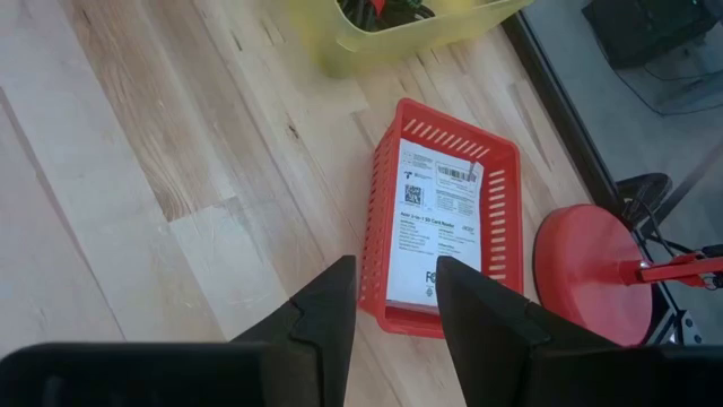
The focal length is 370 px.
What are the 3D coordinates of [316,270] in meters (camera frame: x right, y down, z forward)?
(-0.031, 0.044, 0.250)

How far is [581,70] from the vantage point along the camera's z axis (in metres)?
2.177

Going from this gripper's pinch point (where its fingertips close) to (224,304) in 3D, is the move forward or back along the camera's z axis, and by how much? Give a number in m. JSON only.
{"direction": "forward", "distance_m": 0.109}

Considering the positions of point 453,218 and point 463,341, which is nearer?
point 463,341

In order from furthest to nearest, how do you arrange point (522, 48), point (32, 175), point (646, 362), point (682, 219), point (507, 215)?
1. point (682, 219)
2. point (522, 48)
3. point (507, 215)
4. point (32, 175)
5. point (646, 362)

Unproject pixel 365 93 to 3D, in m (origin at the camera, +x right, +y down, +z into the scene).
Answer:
(0.003, -0.095, 0.310)

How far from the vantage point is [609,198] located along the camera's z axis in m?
0.412

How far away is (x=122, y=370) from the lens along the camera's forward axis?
3.6 centimetres

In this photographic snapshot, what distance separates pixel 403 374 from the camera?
10.13 inches

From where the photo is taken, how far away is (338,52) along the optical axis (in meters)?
0.262

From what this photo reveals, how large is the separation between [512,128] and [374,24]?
0.594 feet

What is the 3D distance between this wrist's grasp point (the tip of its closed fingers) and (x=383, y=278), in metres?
0.111

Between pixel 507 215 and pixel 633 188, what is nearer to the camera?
pixel 507 215

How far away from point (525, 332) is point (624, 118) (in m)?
2.764

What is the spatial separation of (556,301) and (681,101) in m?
3.290

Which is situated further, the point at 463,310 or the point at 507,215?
the point at 507,215

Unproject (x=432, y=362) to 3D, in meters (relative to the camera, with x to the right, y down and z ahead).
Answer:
(0.051, 0.116, 0.270)

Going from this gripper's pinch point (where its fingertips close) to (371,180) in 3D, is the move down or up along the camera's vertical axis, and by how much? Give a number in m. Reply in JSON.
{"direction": "up", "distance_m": 0.038}

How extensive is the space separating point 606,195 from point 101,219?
1.548ft

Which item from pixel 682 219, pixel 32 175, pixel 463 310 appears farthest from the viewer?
pixel 682 219

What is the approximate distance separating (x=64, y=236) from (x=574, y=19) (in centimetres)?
285.8

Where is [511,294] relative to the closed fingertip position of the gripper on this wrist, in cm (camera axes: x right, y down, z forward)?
(2.1, 0.1, -3.0)

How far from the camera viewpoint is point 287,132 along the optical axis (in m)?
0.267

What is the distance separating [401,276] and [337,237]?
0.055 m

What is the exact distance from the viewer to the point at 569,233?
34.8 centimetres

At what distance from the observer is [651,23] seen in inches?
87.08

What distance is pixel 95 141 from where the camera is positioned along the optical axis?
8.32 inches
